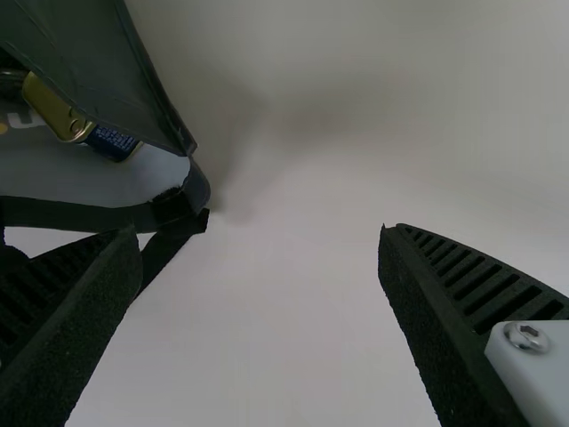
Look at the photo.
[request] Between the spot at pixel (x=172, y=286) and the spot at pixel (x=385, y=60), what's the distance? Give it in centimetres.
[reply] ~24.1 cm
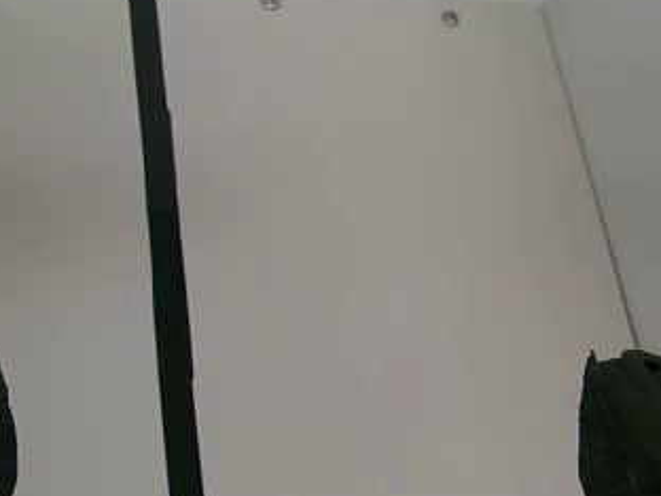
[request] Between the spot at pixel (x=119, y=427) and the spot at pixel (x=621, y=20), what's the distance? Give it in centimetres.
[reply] ~43.0 cm
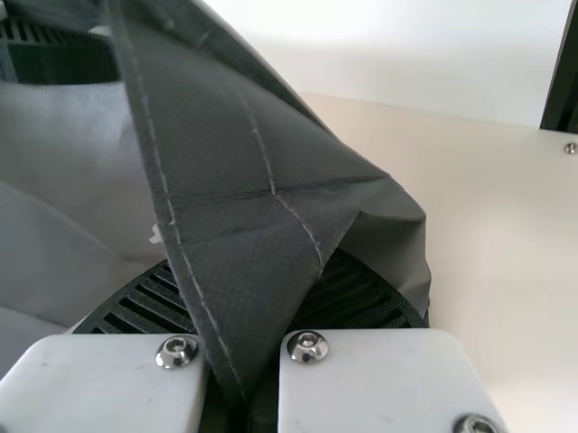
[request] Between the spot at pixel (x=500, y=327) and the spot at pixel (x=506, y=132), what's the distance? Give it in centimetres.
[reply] ~22.9 cm
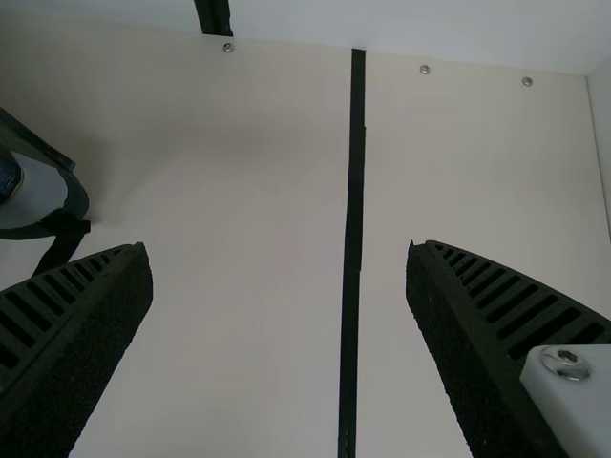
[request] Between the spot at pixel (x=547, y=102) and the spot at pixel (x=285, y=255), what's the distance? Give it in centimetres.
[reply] ~40.2 cm
